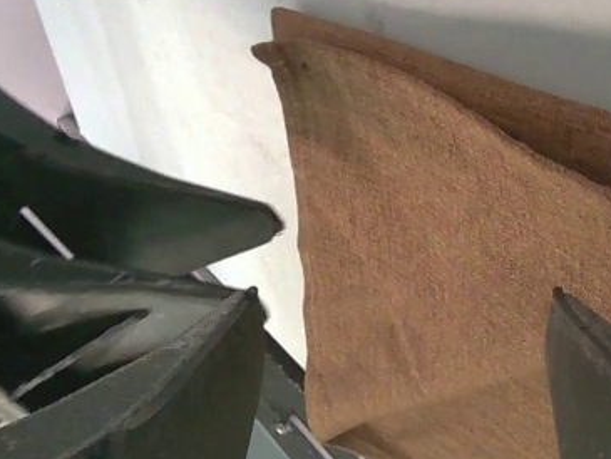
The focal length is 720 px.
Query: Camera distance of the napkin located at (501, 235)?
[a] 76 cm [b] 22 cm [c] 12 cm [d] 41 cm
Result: [b] 22 cm
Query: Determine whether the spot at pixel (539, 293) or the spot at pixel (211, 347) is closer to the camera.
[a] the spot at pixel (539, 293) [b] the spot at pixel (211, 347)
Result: [b] the spot at pixel (211, 347)
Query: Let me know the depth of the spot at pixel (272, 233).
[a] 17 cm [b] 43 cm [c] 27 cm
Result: [c] 27 cm
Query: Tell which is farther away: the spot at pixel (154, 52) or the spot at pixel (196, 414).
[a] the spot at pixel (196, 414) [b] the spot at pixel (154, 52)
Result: [b] the spot at pixel (154, 52)
